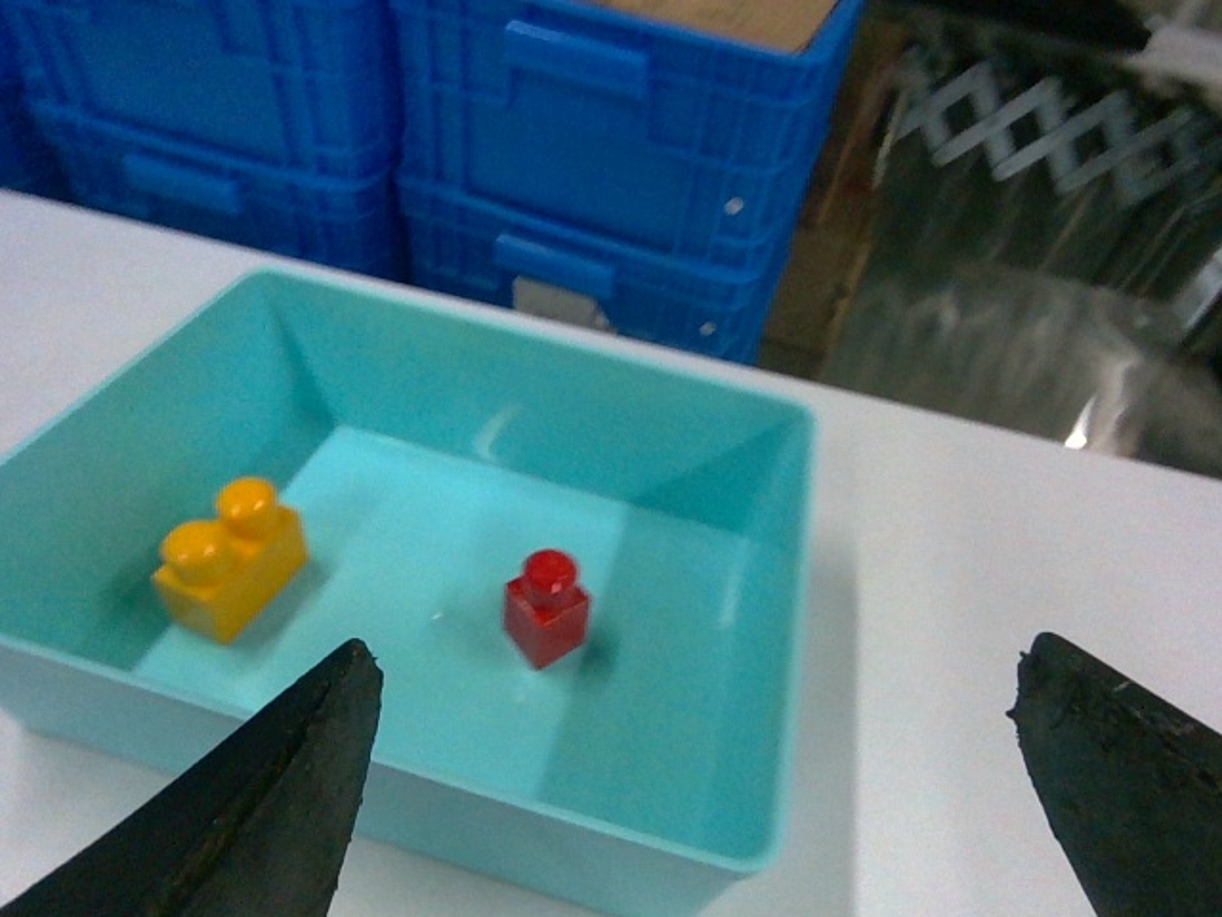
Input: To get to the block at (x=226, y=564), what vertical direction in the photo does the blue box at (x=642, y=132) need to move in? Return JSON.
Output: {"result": "down"}
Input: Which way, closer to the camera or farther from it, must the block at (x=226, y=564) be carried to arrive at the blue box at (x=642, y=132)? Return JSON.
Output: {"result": "farther"}
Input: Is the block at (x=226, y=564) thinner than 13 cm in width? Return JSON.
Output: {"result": true}
